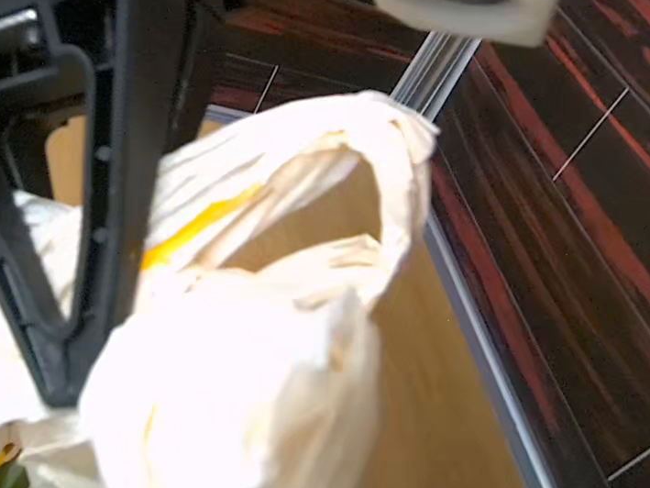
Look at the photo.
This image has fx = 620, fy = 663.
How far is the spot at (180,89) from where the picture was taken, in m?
0.123 m
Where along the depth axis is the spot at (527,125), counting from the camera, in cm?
70.6 cm
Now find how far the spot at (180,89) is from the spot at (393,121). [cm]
4.4 cm
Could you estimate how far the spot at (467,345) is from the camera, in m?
0.695 m
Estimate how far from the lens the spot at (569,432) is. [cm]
62.9 cm
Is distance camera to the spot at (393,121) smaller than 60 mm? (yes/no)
No
